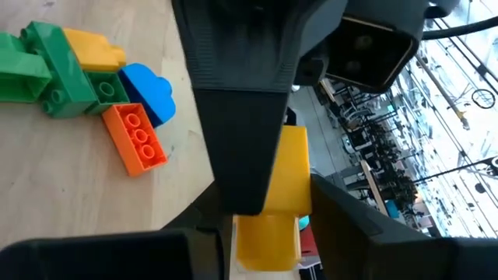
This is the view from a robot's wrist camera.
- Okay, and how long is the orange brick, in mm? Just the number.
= 63
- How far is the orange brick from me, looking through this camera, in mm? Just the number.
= 222
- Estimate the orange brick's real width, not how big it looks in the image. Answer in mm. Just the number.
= 36
